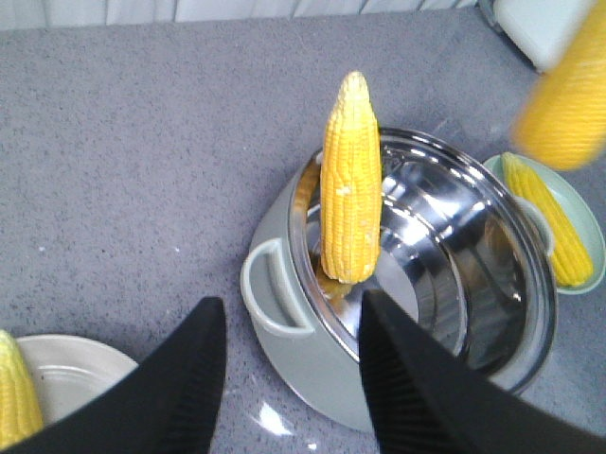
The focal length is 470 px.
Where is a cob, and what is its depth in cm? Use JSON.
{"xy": [350, 174], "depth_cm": 34.4}
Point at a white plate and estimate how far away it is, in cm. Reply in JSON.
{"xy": [74, 369], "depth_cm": 35.5}
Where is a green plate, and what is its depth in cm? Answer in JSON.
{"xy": [573, 203], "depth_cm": 65.2}
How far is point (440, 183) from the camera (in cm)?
45.5
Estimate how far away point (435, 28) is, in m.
0.801
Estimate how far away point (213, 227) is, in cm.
47.3
